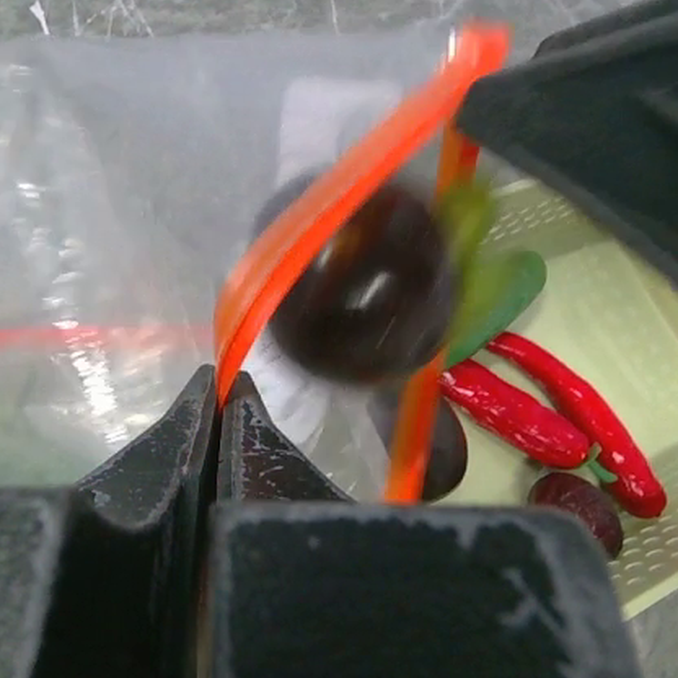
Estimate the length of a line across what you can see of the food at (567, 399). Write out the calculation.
Physical span ≈ 12.8 cm
Opposite edges: (512, 333), (661, 511)
Span in the image = √((661 - 512)² + (511 - 333)²) = 232 px
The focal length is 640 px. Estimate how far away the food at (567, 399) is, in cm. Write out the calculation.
Distance = focal length × physical span / span in the image = 640 × 12.8 / 232 = 35.3 cm
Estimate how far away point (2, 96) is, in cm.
41.2
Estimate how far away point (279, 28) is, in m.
0.482
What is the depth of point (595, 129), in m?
0.121
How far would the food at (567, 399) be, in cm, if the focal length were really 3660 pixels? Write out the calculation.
Distance = focal length × physical span / span in the image = 3660 × 12.8 / 232 = 201.9 cm
